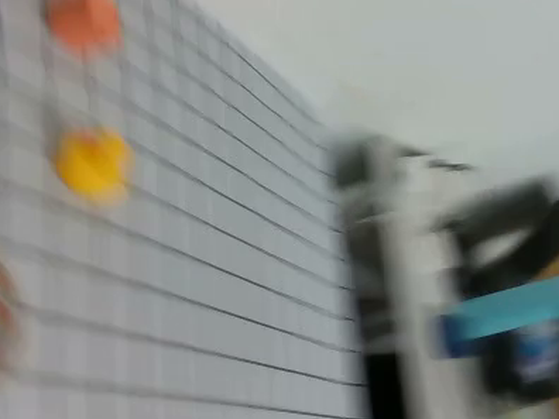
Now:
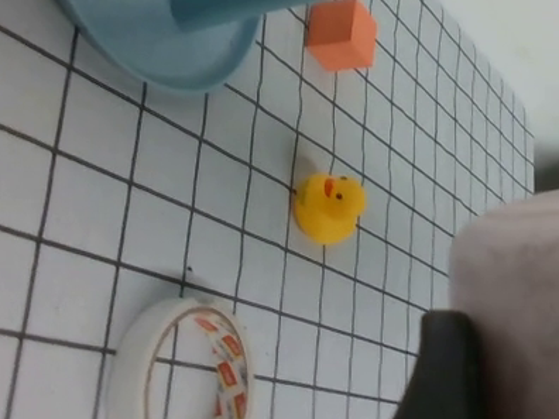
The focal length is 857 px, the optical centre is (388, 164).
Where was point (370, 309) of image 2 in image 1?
[157, 264]
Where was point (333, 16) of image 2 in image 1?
out of view
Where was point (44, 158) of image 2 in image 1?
out of view
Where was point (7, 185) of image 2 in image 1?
out of view
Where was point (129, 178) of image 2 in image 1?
out of view
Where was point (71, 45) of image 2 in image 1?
out of view
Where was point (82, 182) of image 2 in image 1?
out of view
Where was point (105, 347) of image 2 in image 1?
out of view
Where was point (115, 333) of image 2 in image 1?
out of view
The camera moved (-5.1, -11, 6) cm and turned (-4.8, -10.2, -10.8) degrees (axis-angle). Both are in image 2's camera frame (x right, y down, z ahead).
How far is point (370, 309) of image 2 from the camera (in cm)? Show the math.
Match in image 1: (157, 264)
Lens distortion: small
With the camera's turn undone = (157, 264) rotated by (4.8, 10.2, 10.8) degrees = (307, 161)
Disparity in y = 161 - 309 = -148 px
Pixels from centre = 161 - 164 = -3 px
Depth = (focal length * move down - pixels from centre * move ahead) / disparity = (857 * (-11) - (-3) * 6) / (-148) = (-9427 - (-18)) / (-148) = -9409 / (-148) = 63.6 cm
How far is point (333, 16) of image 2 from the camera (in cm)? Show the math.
Match in image 1: out of view, so can't triangulate
Depth by eye ≈ 58.9 cm
